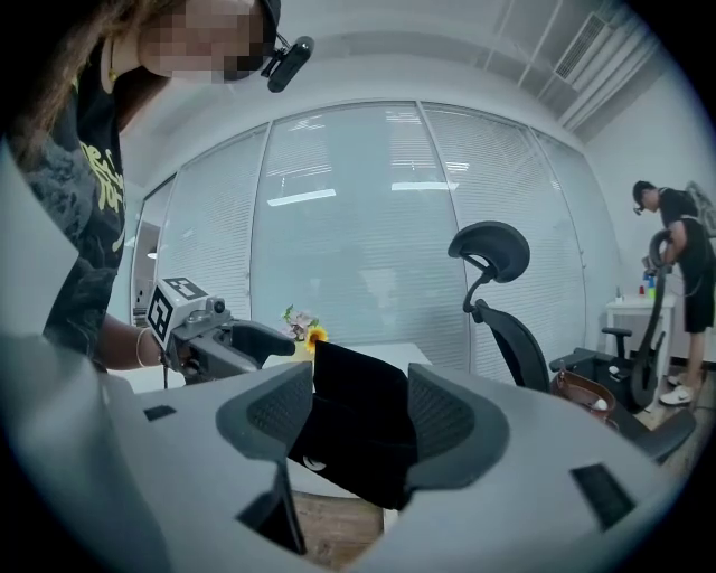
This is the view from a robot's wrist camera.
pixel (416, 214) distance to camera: 0.780 metres
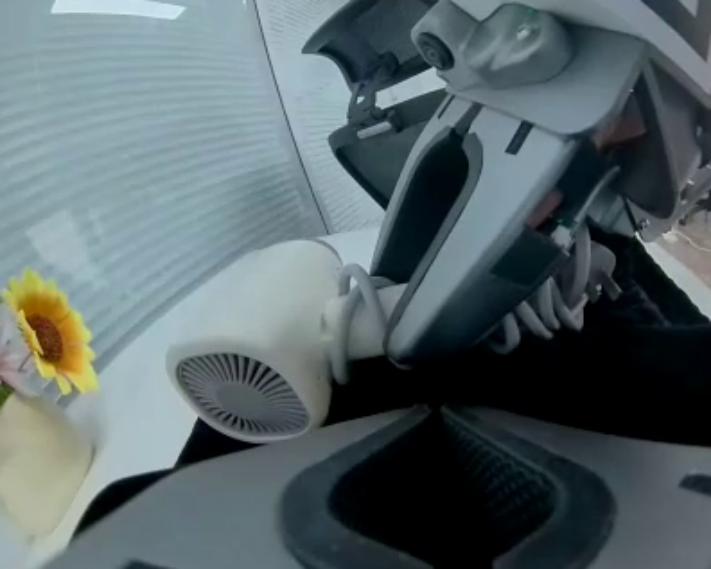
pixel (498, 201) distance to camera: 0.079 metres
